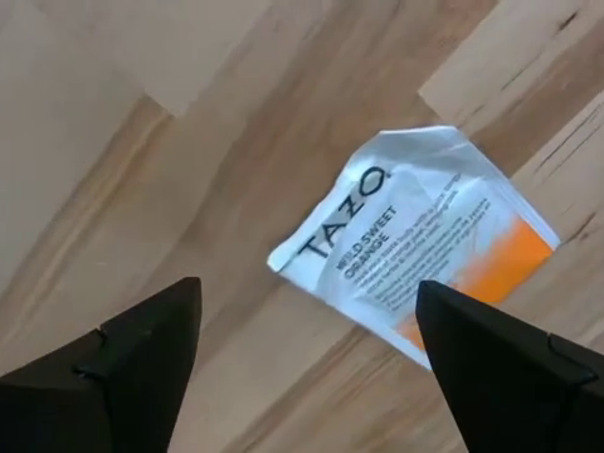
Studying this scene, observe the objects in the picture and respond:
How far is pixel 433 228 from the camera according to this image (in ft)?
0.417

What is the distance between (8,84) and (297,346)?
4.36 inches

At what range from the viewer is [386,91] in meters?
0.110

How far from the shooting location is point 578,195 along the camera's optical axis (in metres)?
0.136

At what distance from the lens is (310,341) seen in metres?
0.139

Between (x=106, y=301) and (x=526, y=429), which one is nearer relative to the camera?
(x=526, y=429)

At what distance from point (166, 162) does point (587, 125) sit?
4.86 inches

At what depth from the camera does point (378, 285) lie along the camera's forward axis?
13.1cm

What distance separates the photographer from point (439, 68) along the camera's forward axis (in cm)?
11.0

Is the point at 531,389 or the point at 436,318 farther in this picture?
the point at 436,318

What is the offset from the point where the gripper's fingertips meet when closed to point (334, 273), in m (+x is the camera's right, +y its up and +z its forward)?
(0.005, 0.006, 0.016)

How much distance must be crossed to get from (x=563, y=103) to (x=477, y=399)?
3.55 inches

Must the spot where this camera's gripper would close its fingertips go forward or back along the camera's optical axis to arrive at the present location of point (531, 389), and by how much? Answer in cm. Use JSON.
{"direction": "back", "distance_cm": 4.2}

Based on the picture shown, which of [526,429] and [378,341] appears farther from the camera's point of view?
[378,341]

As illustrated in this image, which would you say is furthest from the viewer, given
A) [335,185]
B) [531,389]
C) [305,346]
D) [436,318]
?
[305,346]

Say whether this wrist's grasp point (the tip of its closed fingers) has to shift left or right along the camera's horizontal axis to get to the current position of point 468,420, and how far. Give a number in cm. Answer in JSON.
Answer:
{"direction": "right", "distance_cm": 3.0}

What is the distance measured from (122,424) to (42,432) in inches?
0.81

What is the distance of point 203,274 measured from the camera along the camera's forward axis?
0.121 m

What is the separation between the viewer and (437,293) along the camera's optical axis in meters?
0.097

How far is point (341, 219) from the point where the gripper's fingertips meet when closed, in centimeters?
2.5

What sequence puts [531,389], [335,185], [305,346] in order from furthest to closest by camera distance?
[305,346] → [335,185] → [531,389]

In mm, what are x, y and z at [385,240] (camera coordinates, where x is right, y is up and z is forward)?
(25, -4, 125)

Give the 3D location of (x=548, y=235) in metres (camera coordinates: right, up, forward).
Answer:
(0.082, -0.003, 0.139)

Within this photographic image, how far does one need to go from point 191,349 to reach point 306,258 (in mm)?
43

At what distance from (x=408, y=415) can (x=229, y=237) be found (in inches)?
4.22

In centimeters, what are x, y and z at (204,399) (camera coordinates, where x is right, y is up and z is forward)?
(-3.4, -6.1, 14.1)

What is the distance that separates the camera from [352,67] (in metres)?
0.106
